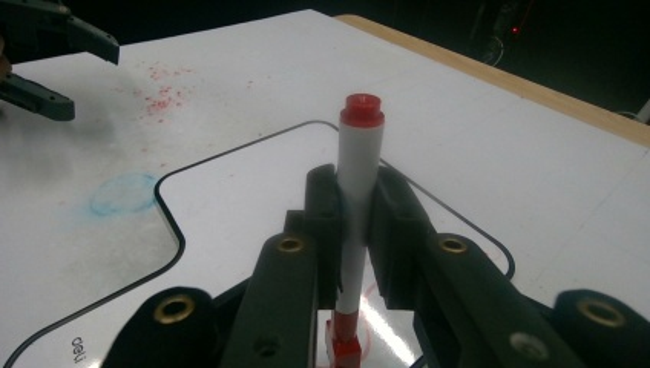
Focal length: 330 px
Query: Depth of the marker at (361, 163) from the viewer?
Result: 8.6 centimeters
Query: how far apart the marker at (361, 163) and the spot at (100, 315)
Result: 16.5 centimeters
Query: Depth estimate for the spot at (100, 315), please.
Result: 16.9 centimeters
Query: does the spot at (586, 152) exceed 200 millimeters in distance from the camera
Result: yes
